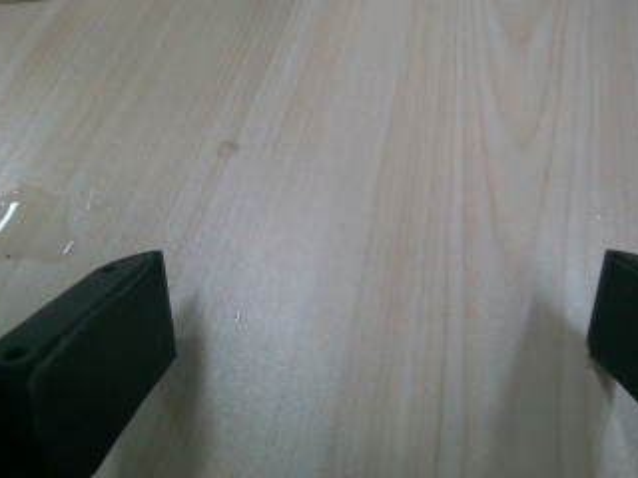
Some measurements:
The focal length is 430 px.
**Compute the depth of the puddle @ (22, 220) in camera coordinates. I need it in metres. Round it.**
0.11 metres

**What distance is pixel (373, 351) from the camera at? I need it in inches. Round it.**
4 inches

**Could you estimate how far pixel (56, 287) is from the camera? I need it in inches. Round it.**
4 inches

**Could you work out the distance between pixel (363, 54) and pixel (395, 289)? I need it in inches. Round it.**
3 inches

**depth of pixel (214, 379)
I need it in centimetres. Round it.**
9 centimetres

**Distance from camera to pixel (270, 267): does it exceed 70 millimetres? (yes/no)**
yes

